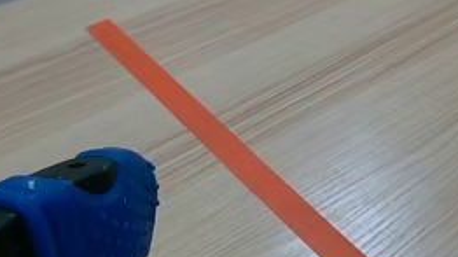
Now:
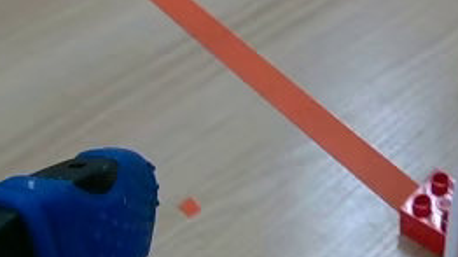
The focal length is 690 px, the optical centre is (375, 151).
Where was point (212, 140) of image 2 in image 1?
[201, 232]
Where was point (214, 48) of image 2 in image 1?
[208, 141]
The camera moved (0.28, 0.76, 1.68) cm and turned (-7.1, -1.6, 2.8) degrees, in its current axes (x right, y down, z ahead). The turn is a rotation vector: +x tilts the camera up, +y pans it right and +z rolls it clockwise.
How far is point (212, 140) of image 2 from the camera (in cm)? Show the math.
Same point in image 1: (201, 232)
Lens distortion: small
With the camera's turn undone = (201, 232) rotated by (7.1, 1.6, -2.8) degrees = (225, 154)
Shift in y = 154 − 140 = 14 px
Pixels from centre = 154 − 151 = 3 px
Depth = (focal length × move down − pixels from centre × move ahead) / shift = (690 × 0.76 − 3 × 1.68) / 14 = (524.4 − 5.04) / 14 = 519.36 / 14 = 37.1 cm
